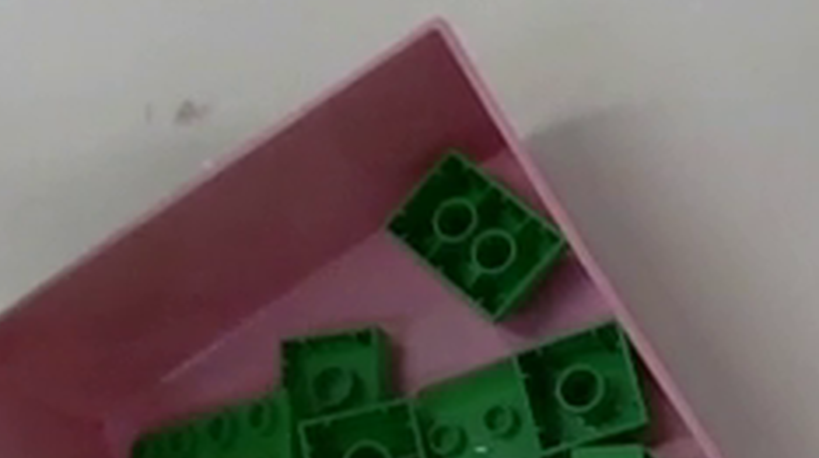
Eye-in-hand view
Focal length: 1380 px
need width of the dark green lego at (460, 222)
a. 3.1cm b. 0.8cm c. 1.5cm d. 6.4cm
a.
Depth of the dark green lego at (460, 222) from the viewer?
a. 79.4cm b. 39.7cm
b.
